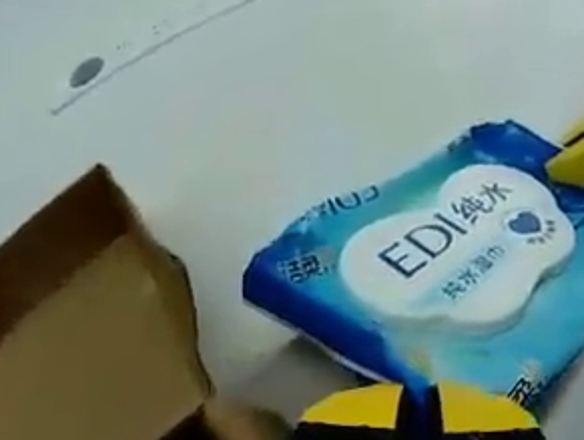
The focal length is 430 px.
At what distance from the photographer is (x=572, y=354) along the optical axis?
11.7 cm

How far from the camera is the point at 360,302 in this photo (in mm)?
136

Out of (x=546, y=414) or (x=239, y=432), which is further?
(x=546, y=414)

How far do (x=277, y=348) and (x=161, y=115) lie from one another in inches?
7.68

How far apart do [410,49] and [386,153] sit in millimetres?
112

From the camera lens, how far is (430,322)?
0.422ft

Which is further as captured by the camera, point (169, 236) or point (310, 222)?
point (169, 236)

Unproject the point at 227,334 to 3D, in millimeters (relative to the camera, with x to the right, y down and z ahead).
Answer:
(-35, 57, 208)

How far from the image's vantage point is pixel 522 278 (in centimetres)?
14.1

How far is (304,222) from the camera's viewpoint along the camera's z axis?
0.161m

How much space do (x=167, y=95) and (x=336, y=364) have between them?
0.781 feet

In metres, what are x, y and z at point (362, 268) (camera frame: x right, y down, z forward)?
(0.024, 0.017, 0.147)

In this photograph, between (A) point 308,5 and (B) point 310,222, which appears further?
(A) point 308,5

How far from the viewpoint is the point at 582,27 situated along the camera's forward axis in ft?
0.986

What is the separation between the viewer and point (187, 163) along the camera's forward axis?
10.75 inches

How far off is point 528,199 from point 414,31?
209 millimetres

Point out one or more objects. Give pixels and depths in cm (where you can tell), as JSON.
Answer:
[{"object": "blue wipes pack", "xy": [454, 258], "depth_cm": 14.7}, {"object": "open cardboard shoe box", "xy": [23, 398]}, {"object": "white table", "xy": [364, 7], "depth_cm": 34.6}]

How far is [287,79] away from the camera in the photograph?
303 millimetres
